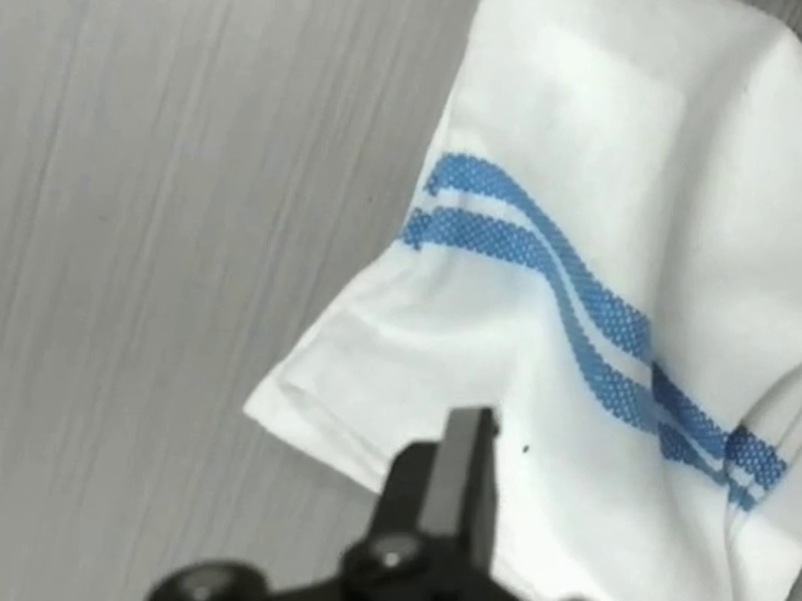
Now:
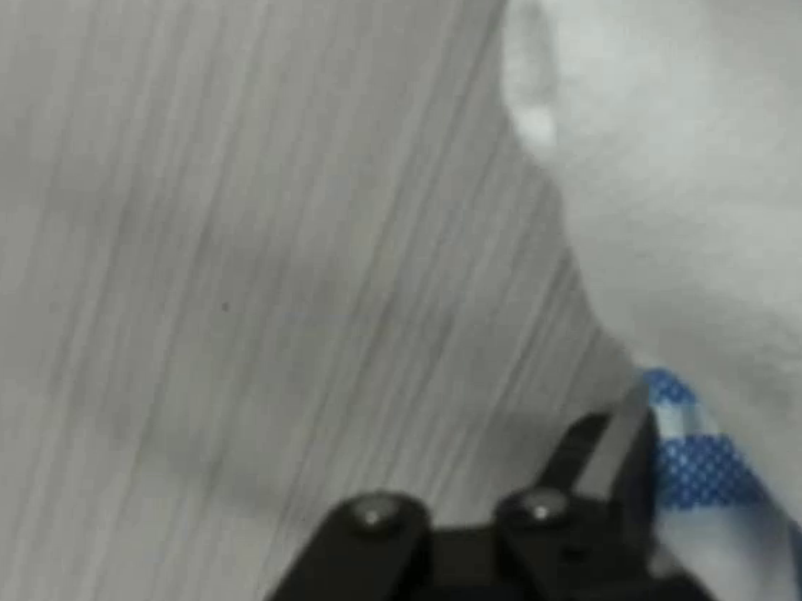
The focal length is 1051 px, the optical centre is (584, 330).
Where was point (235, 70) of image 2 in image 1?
[383, 62]
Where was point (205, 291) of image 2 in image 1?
[359, 190]
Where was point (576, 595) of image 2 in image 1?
on the gripper
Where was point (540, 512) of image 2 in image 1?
on the gripper
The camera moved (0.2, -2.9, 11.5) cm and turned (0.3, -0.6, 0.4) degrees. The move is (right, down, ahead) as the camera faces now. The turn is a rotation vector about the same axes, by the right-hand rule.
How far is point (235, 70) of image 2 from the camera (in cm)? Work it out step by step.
Same point in image 1: (383, 62)
Lens distortion: small
With the camera's turn undone = (383, 62) rotated by (-0.3, 0.6, -0.4) degrees = (393, 70)
Parallax in x = 393 - 235 = 158 px
Pixels from centre = 393 - 584 = -191 px
Depth = (focal length × move right - pixels from centre × move ahead) / parallax = (1051 × 0.2 - (-191) × 11.5) / 158 = (210.2 - (-2196.5)) / 158 = 2406.7 / 158 = 15.2 cm
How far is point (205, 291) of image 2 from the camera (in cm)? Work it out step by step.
Same point in image 1: (359, 190)
Lens distortion: small
With the camera's turn undone = (359, 190) rotated by (-0.3, 0.6, -0.4) degrees = (370, 197)
Parallax in x = 370 - 205 = 165 px
Pixels from centre = 370 - 584 = -214 px
Depth = (focal length × move right - pixels from centre × move ahead) / parallax = (1051 × 0.2 - (-214) × 11.5) / 165 = (210.2 - (-2461)) / 165 = 2671.2 / 165 = 16.2 cm
